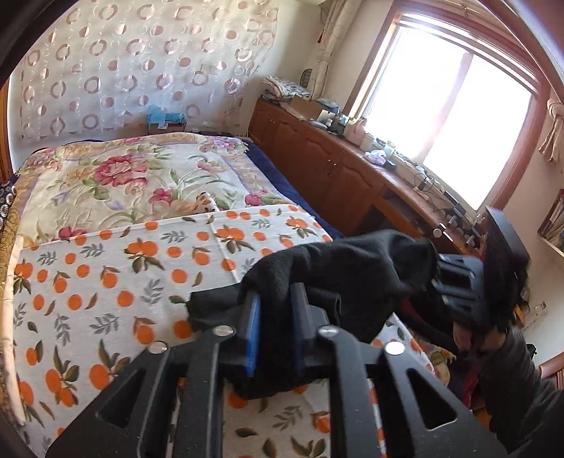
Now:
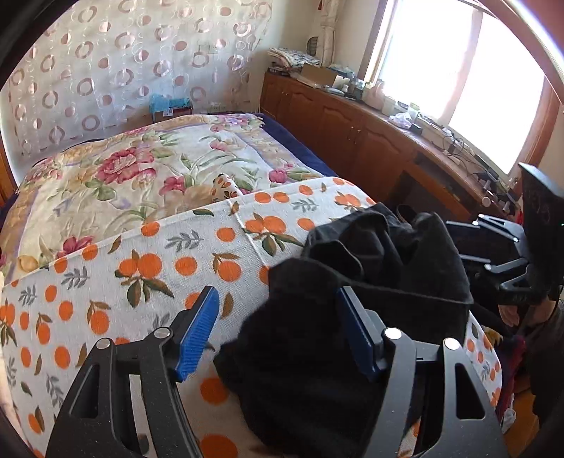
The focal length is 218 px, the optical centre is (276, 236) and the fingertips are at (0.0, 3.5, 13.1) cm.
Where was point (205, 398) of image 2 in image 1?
[175, 334]
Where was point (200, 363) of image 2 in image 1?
[176, 312]
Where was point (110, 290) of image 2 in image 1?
[120, 260]
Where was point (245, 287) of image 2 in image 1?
[211, 270]
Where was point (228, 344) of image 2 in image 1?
[195, 300]
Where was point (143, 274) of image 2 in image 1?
[145, 253]
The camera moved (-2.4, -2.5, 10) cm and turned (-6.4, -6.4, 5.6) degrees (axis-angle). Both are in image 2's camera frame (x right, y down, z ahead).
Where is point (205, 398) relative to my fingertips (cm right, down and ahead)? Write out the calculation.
In image 1: (175, 334)
Lens distortion: too large to triangulate
Depth by eye ≈ 11.4 cm
Right of the camera ≈ -4.9 cm
Down from the camera ≈ 11.2 cm
From the fingertips = (right, down, depth) − fingertips = (-4.9, 11.2, 11.4) − (0.0, 3.5, 13.1) = (-4.9, 7.7, -1.7) cm
Between the fingers? no
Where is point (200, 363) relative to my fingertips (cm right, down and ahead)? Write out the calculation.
In image 1: (176, 312)
Lens distortion: too large to triangulate
Depth by eye ≈ 13.1 cm
Right of the camera ≈ -5.5 cm
Down from the camera ≈ 9.2 cm
From the fingertips = (right, down, depth) − fingertips = (-5.5, 9.2, 13.1) − (0.0, 3.5, 13.1) = (-5.5, 5.7, 0.0) cm
Between the fingers? no
